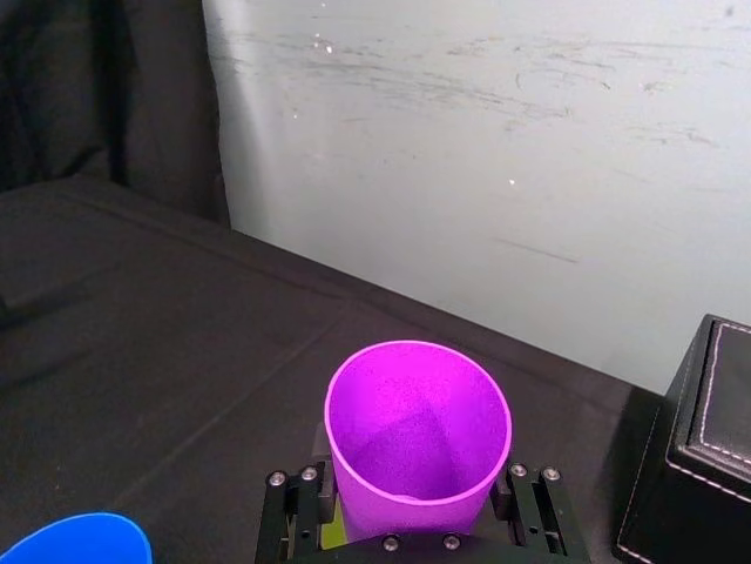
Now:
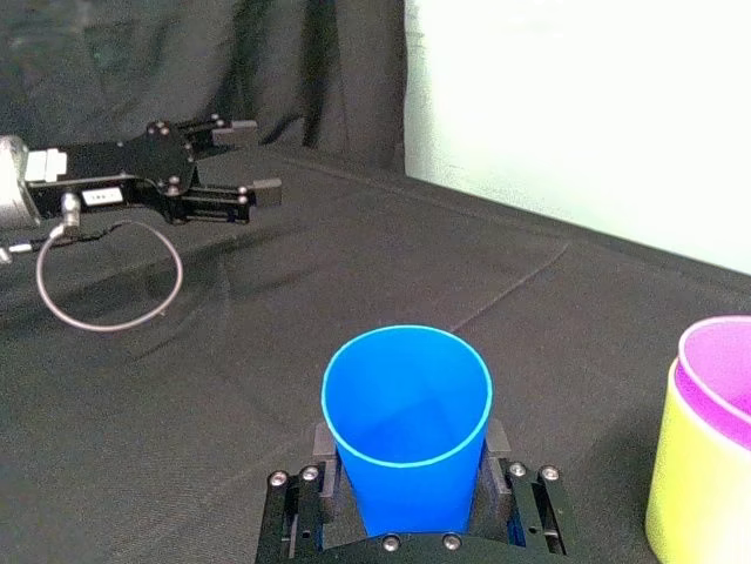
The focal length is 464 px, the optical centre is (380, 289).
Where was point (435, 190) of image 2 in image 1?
[240, 241]
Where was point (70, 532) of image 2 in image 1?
out of view
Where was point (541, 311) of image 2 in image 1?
[303, 388]
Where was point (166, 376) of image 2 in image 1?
out of view
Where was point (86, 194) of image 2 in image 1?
out of view
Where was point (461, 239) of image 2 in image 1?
[248, 303]
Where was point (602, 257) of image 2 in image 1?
[373, 319]
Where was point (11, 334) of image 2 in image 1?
out of view
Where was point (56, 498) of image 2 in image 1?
out of view
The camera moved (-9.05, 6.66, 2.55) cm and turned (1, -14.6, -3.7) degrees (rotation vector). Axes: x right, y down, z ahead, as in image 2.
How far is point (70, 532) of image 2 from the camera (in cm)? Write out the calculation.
Match in image 1: out of view, so can't triangulate
Depth ~ 21.7 cm
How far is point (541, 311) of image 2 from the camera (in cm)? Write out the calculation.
Match in image 1: (303, 388)
Lens distortion: small
Corrected for the turn = (303, 388) rotated by (-1, 14.6, 3.7) degrees = (415, 394)
Parallax in x = 415 - 541 = -126 px
Pixels from centre = 415 - 380 = 35 px
Depth = (focal length * move right - pixels from centre * move ahead) / parallax = (464 * (-9.05) - 35 * 2.55) / (-126) = (-4199.2 - 89.25) / (-126) = -4288.45 / (-126) = 34.0 cm
